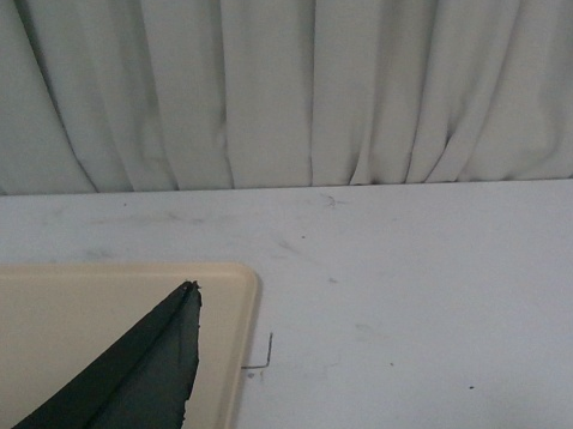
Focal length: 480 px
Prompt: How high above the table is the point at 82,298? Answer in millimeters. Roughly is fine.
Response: 0mm

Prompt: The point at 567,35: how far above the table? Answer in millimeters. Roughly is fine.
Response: 205mm

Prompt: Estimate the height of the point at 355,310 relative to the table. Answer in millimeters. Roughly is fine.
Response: 0mm

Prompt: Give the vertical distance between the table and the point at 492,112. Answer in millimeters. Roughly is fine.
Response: 113mm

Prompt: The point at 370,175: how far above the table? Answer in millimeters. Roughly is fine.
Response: 18mm

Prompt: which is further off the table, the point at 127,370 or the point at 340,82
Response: The point at 127,370

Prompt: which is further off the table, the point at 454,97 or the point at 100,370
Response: The point at 100,370

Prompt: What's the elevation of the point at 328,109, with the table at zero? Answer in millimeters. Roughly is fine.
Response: 127mm

